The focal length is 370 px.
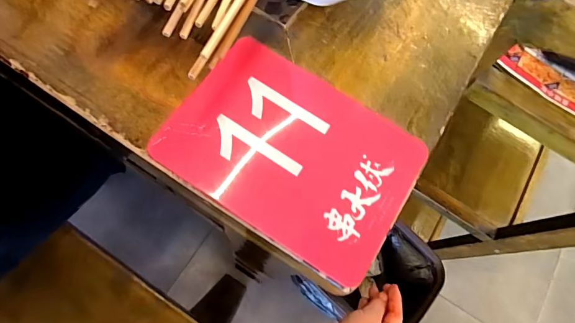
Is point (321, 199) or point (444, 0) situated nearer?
point (321, 199)

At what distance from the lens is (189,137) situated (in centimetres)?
16.9

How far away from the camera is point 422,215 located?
0.906 meters

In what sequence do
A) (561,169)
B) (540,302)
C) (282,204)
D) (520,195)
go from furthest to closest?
1. (561,169)
2. (540,302)
3. (520,195)
4. (282,204)

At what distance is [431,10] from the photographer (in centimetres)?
20.9

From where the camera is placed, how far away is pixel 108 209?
848 mm

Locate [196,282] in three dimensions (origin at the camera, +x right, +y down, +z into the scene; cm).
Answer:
(-21.0, 28.1, 85.7)

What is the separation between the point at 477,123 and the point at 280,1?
0.554 m

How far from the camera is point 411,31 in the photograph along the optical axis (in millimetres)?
202

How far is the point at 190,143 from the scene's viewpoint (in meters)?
0.168

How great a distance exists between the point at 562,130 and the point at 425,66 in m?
0.236

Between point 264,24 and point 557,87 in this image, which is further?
point 557,87

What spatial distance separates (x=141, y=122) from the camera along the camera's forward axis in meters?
0.168

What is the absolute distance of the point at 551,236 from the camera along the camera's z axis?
1.590 ft

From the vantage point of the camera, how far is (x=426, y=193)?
1.996 ft

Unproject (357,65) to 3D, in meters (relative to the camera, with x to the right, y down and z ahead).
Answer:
(0.036, -0.050, 0.192)

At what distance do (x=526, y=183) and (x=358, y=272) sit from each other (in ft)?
1.968

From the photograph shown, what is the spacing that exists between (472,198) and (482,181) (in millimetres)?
36

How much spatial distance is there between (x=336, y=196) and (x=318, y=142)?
0.027 metres

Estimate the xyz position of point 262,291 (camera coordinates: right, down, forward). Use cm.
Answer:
(-6.0, 30.9, 88.2)

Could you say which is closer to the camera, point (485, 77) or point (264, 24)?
point (264, 24)

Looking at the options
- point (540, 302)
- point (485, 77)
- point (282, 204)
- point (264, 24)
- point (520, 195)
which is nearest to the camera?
point (282, 204)

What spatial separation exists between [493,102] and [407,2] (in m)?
0.201
